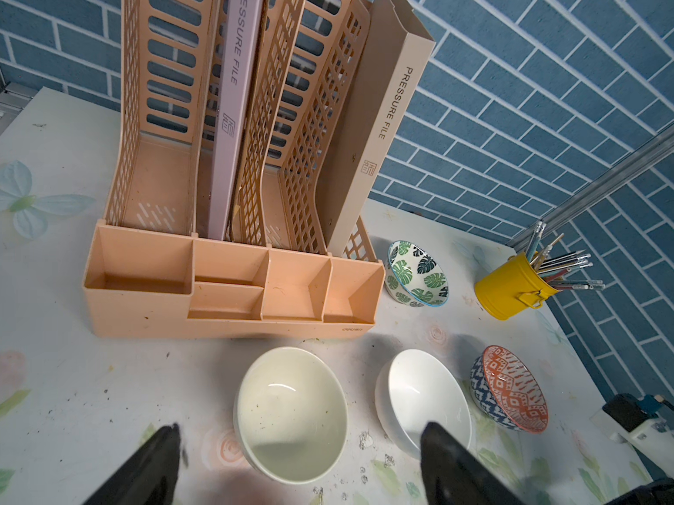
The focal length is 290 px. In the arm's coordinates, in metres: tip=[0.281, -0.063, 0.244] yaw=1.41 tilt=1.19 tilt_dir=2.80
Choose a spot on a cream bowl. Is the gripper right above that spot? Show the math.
Cream bowl: pixel (291, 413)
Spot straight below the gripper: (193, 478)
Error right in the picture ≈ 0.093 m
Error up in the picture ≈ 0.059 m
Picture right, in the arm's axes = (cos(yaw), sin(yaw)) = (cos(1.41), sin(1.41)) = (0.160, 0.987)
Picture up, in the arm's axes = (-sin(yaw), cos(yaw)) = (-0.987, 0.160)
Move = error right * picture right + error up * picture up = 0.093 * (0.160, 0.987) + 0.059 * (-0.987, 0.160) = (-0.043, 0.101) m
Target = tip + move = (0.281, -0.063) + (-0.043, 0.101) = (0.238, 0.038) m
Length of the move = sqrt((-0.043)^2 + 0.101^2) = 0.110 m
Lined up (within 0.02 m)? 0.110 >= 0.02, so no
